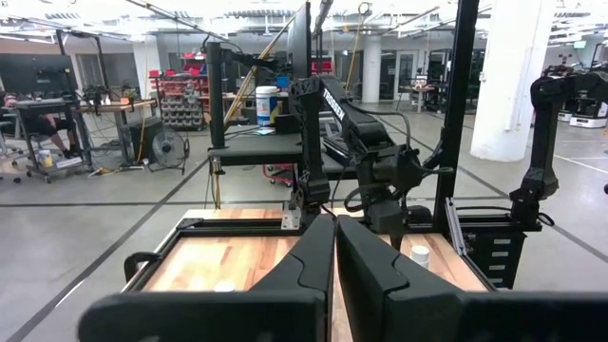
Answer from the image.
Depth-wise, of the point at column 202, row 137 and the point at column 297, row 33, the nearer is the point at column 297, row 33.
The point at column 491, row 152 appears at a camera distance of 3.63 m.
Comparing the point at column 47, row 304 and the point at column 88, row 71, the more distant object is the point at column 88, row 71.
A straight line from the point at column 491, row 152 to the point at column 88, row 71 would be 5.73 m long.
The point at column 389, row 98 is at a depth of 4.92 m.
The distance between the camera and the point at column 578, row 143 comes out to 4.26 m.
